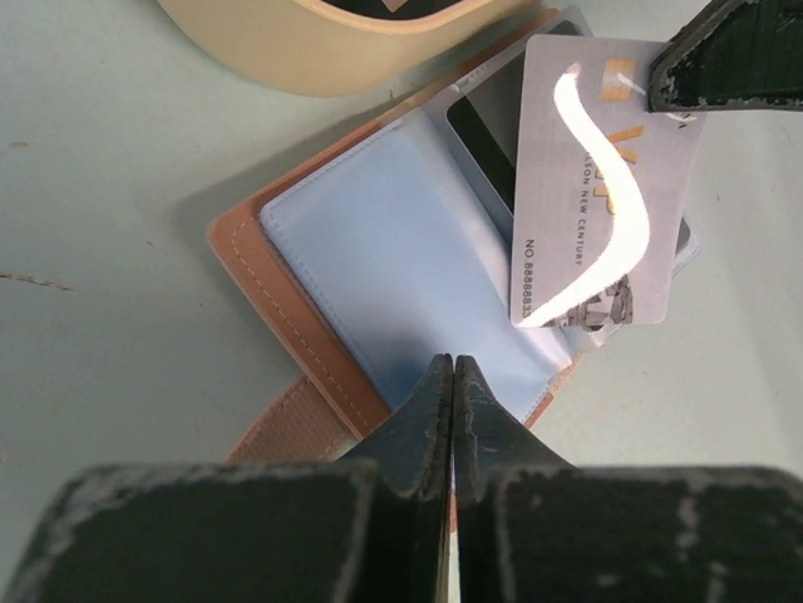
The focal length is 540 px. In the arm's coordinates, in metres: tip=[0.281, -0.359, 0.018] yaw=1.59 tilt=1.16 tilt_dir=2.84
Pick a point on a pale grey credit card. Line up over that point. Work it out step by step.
Pale grey credit card: pixel (561, 229)
Spot straight below the gripper: (433, 369)
Offset right in the image ≈ 0.029 m
Offset up in the image ≈ 0.041 m
Image right, in the arm's axes = (cos(yaw), sin(yaw)) = (cos(1.59), sin(1.59)) = (-0.019, 1.000)
Image up, in the arm's axes = (-sin(yaw), cos(yaw)) = (-1.000, -0.019)
Move = offset right × image right + offset up × image up = 0.029 × (-0.019, 1.000) + 0.041 × (-1.000, -0.019) = (-0.042, 0.028) m
Target = tip + move = (0.281, -0.359) + (-0.042, 0.028) = (0.239, -0.331) m
Distance to move = √((-0.042)² + 0.028²) = 0.050 m
Lined up already (within 0.02 m)? 0.050 ≥ 0.02, so no
